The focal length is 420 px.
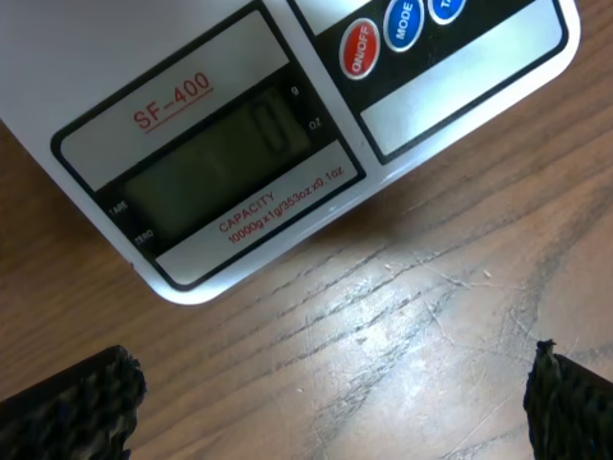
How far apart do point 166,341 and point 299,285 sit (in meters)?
0.051

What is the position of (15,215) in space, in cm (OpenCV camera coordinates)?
(-9.3, -0.5, 14.0)

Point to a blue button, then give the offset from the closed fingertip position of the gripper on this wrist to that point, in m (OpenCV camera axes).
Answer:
[404,23], offset (0.021, -0.091, 0.017)

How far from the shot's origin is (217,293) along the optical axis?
0.134 m

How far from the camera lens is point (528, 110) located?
0.137 meters

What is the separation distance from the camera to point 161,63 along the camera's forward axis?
0.111m

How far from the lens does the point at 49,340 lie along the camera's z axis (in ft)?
0.491

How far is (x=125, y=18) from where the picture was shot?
0.353ft

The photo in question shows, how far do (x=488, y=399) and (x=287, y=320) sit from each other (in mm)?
87

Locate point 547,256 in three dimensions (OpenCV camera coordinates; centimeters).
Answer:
(9.0, 1.0, 14.8)

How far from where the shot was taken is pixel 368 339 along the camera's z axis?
6.03 inches

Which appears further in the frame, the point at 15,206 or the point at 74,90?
the point at 15,206

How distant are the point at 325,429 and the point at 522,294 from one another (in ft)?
0.303

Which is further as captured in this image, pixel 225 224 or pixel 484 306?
pixel 484 306

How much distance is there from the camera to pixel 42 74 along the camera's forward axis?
11.0cm

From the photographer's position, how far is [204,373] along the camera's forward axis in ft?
0.506

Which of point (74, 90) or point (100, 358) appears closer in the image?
point (100, 358)

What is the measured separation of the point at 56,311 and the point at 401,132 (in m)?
0.129
